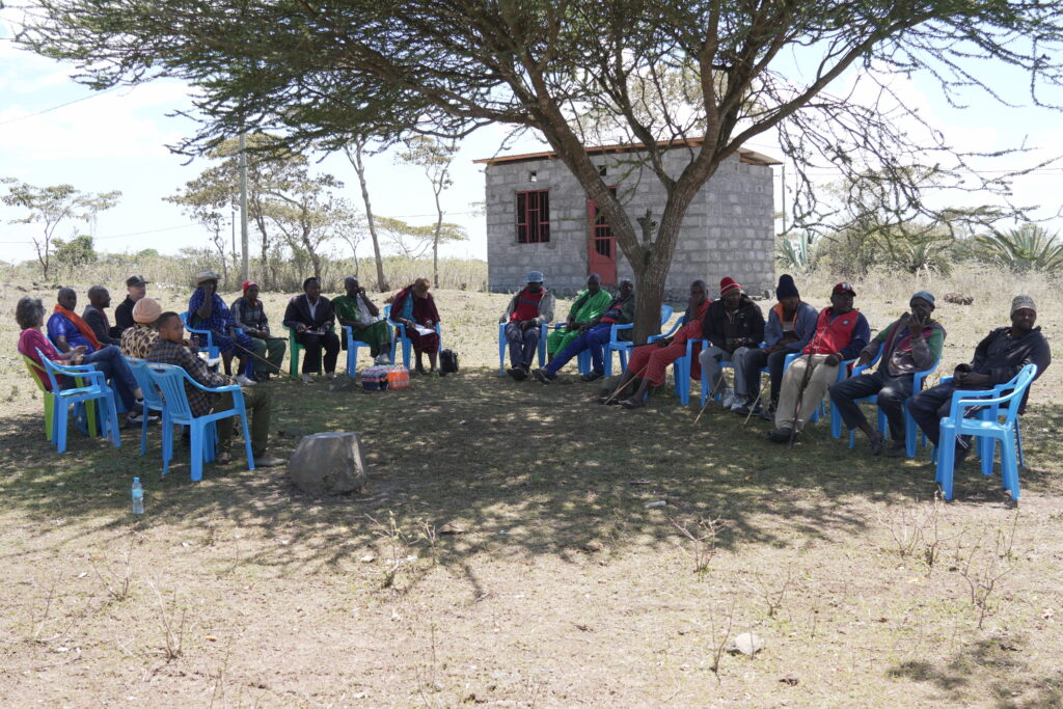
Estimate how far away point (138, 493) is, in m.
6.366
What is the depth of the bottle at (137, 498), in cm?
640.0
